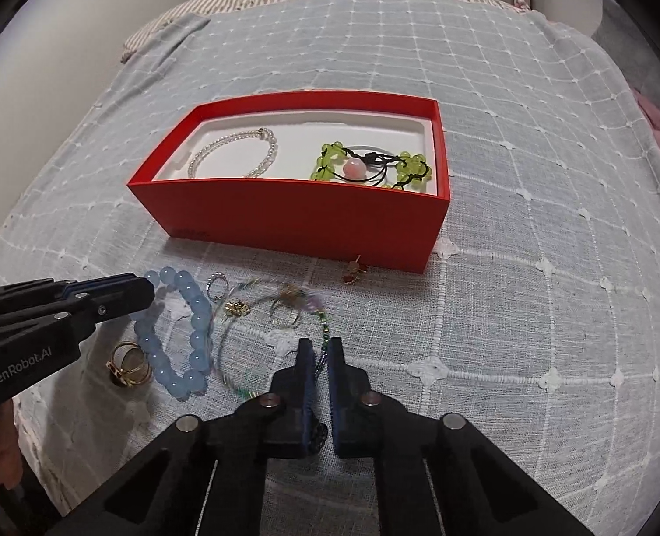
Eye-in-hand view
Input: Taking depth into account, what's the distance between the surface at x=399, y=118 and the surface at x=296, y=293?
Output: 4.9 inches
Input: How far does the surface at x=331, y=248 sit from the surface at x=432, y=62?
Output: 17.4 inches
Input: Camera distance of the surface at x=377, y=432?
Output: 2.6 inches
